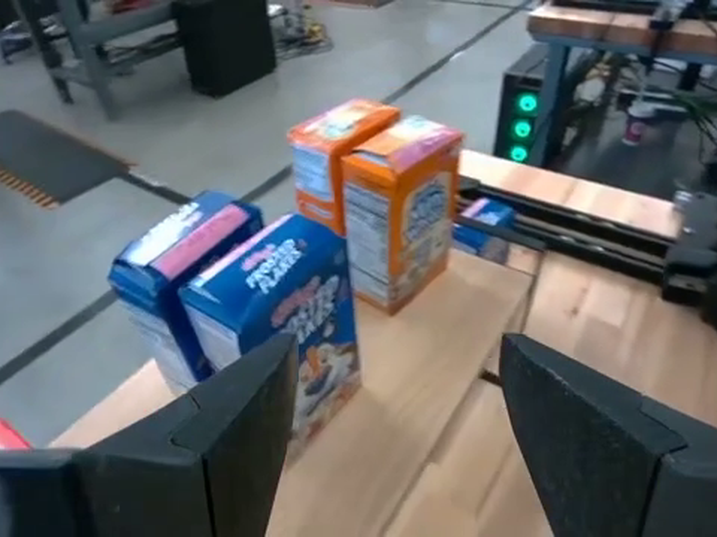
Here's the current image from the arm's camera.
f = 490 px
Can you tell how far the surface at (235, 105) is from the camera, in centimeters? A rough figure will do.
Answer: 320 cm
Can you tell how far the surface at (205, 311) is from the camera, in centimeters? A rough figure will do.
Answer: 21 cm
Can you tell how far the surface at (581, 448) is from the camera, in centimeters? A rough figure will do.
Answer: 7 cm
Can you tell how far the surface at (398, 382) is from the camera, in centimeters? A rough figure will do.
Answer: 31 cm
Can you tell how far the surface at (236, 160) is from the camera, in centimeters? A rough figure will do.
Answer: 264 cm
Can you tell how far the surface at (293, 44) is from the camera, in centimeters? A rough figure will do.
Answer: 404 cm
